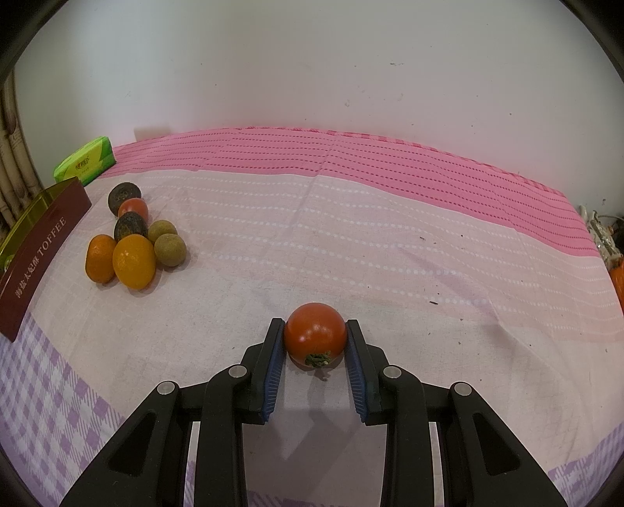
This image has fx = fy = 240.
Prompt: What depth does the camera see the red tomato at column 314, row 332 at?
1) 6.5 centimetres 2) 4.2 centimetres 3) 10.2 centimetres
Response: 3

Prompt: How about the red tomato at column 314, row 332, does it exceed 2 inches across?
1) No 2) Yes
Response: 1

